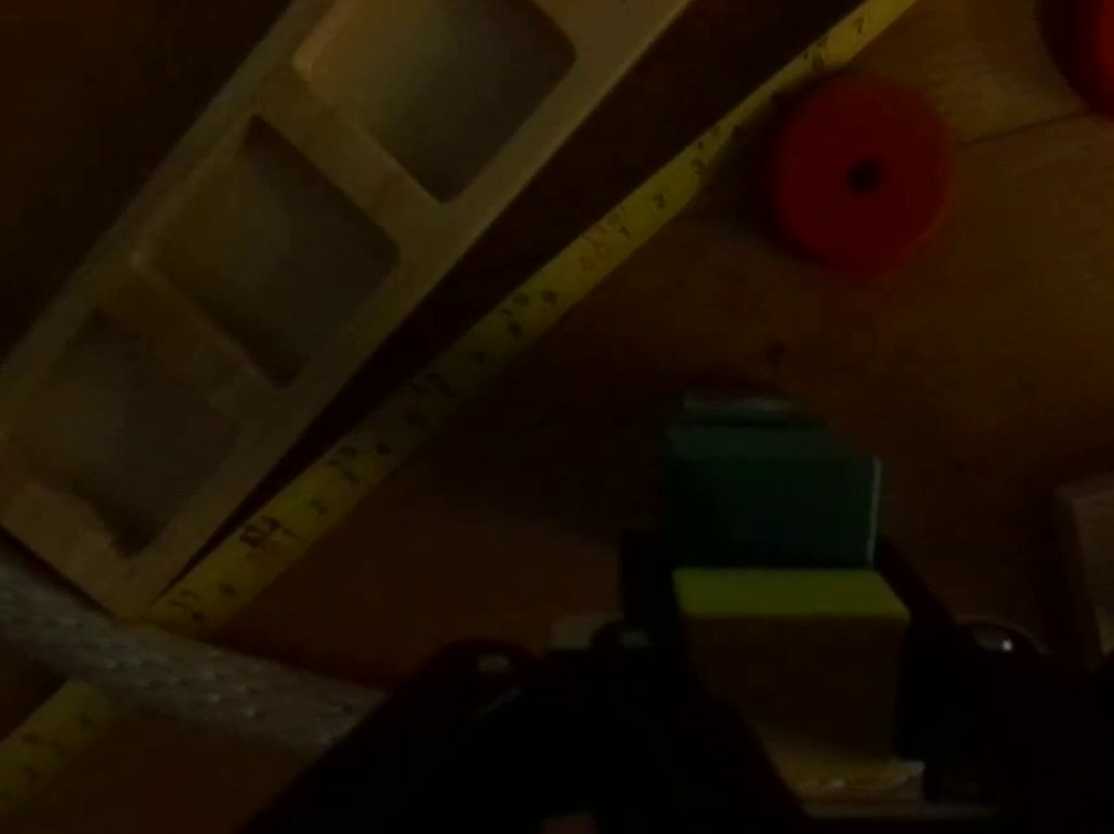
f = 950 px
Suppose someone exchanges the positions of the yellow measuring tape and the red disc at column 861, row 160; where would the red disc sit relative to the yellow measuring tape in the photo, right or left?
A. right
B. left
B.
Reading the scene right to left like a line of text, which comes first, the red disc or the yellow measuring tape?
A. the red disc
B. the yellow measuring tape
A.
